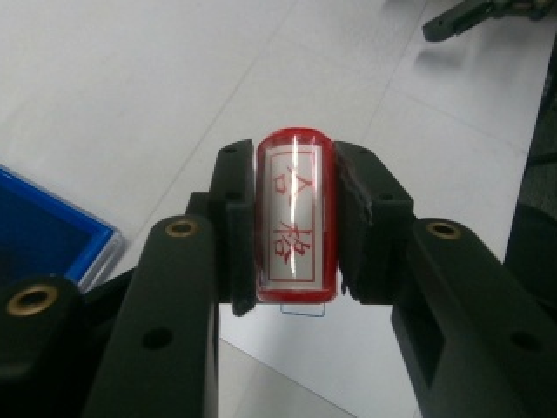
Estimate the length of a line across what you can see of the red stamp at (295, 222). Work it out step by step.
Actual size ≈ 4.8 cm
Endpoints: (295, 128), (295, 303)
Size in pixels = 303 − 128 = 175 px
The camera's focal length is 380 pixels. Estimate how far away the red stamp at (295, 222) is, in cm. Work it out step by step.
Depth = focal length × actual size ÷ size in pixels = 380 × 4.8 ÷ 175 = 10.4 cm
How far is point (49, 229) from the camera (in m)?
0.19
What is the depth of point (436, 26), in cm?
25.6
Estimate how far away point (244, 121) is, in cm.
24.5
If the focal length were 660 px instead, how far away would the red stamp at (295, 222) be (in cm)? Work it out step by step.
Depth = focal length × actual size ÷ size in pixels = 660 × 4.8 ÷ 175 = 18.1 cm
